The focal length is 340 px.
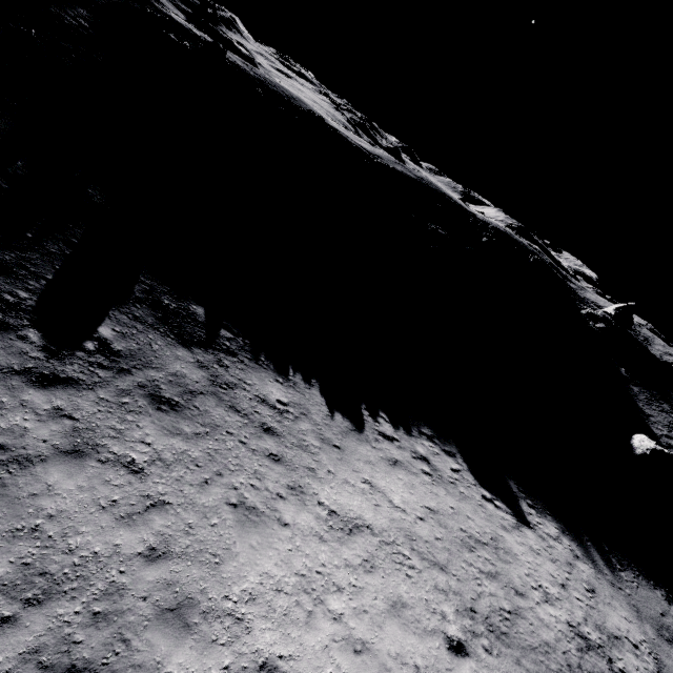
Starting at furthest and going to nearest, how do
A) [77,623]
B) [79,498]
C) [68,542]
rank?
[79,498] → [68,542] → [77,623]

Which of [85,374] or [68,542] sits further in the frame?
[85,374]

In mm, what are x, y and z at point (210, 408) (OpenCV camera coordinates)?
(-4014, 2301, 10750)

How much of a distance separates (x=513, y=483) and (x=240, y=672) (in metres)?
16.1

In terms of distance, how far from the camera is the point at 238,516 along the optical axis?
8.88 metres

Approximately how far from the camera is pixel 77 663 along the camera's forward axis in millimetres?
5723

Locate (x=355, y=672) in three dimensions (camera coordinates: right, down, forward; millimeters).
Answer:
(444, 7660, 7672)

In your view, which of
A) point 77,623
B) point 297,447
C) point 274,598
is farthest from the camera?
point 297,447

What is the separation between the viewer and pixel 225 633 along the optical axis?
23.1 feet

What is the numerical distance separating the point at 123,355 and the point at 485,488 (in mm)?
16315

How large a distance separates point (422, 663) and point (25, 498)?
395 inches

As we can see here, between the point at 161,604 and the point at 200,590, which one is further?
the point at 200,590

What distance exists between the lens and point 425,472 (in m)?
14.5

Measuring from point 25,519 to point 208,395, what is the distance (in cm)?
510

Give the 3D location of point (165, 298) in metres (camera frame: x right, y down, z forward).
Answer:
(-6.47, -1.45, 12.73)

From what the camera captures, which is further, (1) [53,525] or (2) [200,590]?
(2) [200,590]

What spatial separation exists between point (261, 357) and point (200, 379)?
2909 millimetres

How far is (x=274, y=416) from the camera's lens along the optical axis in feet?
39.3

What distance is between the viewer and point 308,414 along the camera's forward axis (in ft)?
42.7

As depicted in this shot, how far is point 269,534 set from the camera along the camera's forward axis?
9.02 metres

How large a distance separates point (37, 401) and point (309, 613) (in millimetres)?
8352

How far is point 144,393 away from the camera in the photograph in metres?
9.86

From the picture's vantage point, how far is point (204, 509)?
8547mm
